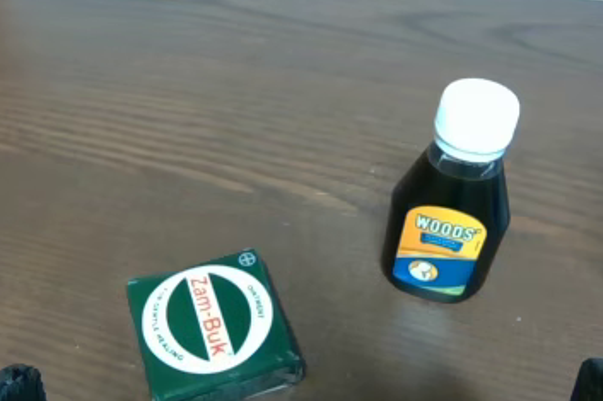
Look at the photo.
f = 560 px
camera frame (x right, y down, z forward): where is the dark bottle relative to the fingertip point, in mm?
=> 66, -34, 140
